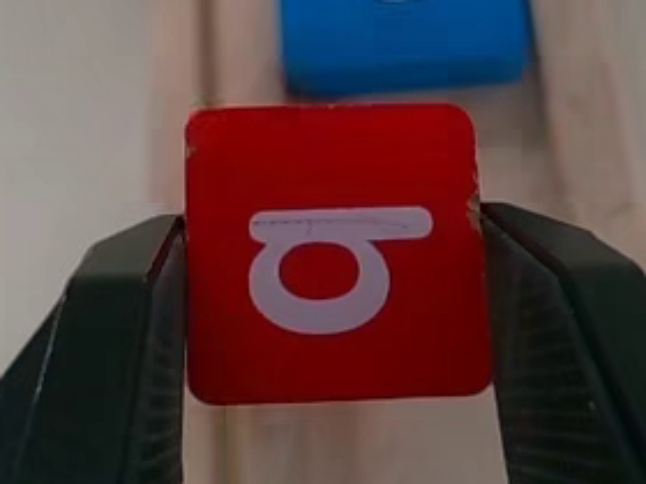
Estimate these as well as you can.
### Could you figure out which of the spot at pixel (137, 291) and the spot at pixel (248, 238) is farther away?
The spot at pixel (248, 238)

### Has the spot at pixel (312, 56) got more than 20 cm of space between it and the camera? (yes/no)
No

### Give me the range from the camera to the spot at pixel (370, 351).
9.8 cm

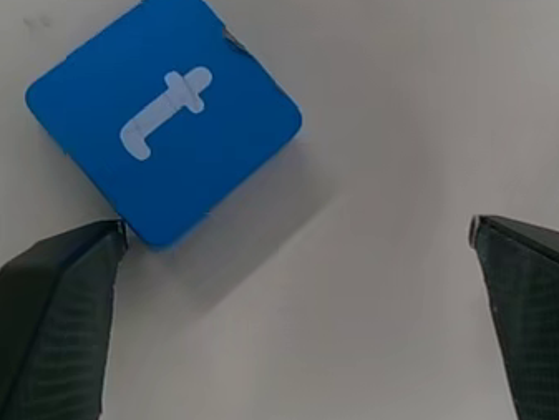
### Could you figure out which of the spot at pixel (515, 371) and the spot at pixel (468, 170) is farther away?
The spot at pixel (468, 170)

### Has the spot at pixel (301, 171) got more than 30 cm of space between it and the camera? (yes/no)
No

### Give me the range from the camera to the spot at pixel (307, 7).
12.1 cm

